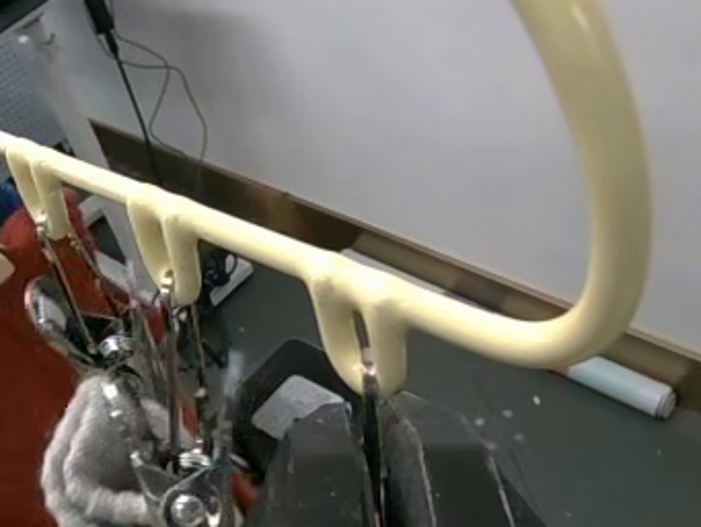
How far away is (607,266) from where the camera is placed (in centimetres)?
8.3

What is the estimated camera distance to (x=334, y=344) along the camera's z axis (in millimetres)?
103

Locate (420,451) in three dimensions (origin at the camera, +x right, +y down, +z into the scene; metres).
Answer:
(0.007, 0.019, 0.079)

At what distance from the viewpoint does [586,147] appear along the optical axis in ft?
0.245

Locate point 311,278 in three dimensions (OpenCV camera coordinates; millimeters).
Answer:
(-5, 2, 104)

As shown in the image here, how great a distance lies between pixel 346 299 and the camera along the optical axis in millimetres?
100

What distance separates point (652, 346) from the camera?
1.188m

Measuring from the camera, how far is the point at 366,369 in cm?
9.9

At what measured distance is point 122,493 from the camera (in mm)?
140

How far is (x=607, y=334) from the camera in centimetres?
9.0

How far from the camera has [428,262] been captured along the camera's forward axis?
4.565 feet
